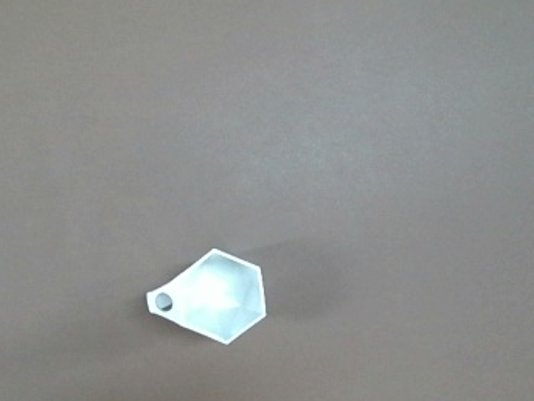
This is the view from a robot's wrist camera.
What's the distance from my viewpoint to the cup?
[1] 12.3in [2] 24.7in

2

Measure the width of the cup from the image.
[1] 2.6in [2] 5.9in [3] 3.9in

3

